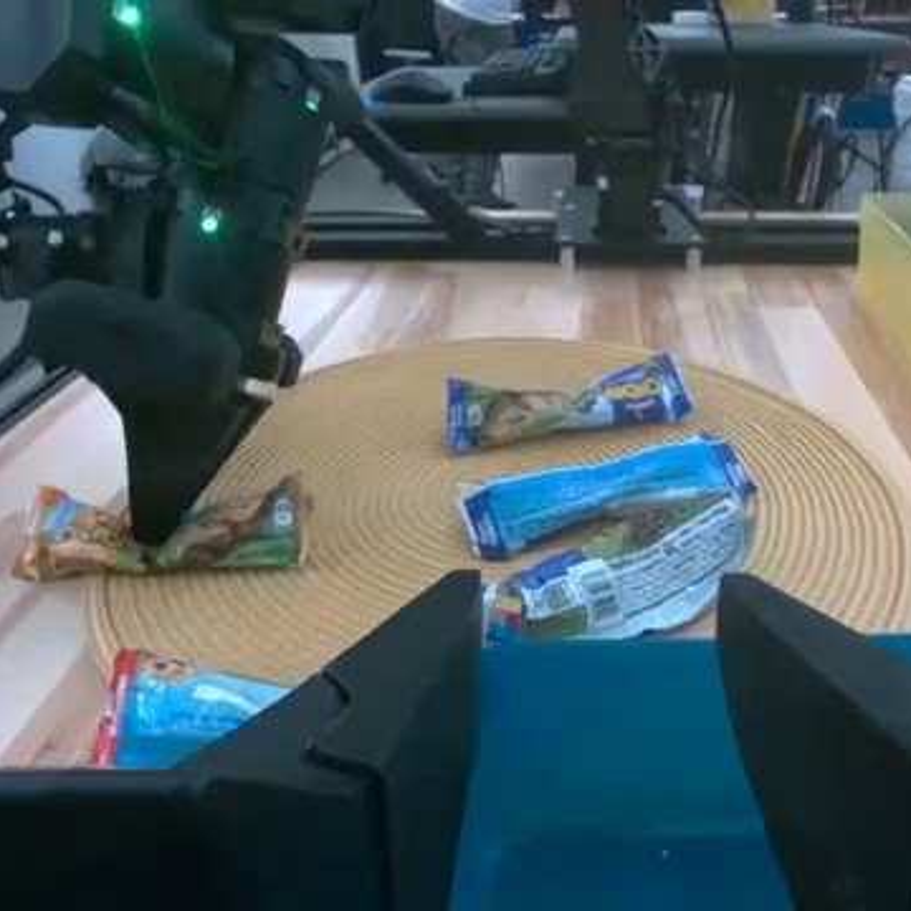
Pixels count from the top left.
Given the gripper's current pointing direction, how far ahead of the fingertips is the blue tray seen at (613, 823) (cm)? 8.9 centimeters
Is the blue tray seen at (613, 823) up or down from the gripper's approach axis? Down
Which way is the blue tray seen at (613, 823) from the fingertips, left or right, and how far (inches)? Right: 0.6 inches
